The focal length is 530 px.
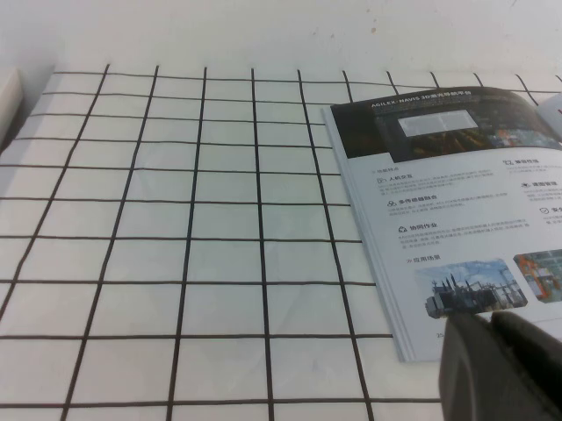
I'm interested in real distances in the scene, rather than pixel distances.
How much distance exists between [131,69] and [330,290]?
1.066 ft

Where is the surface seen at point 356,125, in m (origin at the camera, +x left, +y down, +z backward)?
(-0.071, -0.083, -0.476)

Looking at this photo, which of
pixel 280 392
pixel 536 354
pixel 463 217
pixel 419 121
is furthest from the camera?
pixel 419 121

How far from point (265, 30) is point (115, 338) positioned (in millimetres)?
340

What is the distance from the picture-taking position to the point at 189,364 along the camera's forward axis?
28.4 cm

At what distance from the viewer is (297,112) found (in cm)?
49.7

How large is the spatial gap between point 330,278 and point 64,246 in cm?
17.4

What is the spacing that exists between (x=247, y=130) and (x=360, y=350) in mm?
242

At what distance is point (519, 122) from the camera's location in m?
0.464

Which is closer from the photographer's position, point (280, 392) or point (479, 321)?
point (479, 321)

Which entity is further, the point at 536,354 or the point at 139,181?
the point at 139,181

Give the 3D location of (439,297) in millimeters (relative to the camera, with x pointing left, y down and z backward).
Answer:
(-97, 48, -321)

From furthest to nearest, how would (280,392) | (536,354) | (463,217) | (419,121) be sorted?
1. (419,121)
2. (463,217)
3. (280,392)
4. (536,354)

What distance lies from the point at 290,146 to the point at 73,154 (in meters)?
0.176

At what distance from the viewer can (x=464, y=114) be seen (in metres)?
0.475

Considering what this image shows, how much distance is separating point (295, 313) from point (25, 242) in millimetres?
183

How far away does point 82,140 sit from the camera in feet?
1.453

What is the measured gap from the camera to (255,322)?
308 millimetres

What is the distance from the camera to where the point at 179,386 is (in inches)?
10.79

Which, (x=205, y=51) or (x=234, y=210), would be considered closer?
(x=234, y=210)

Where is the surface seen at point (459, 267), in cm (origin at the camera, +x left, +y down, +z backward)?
(-11.5, 3.2, -33.8)

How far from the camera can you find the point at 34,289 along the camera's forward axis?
1.047ft

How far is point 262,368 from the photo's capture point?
0.284 meters
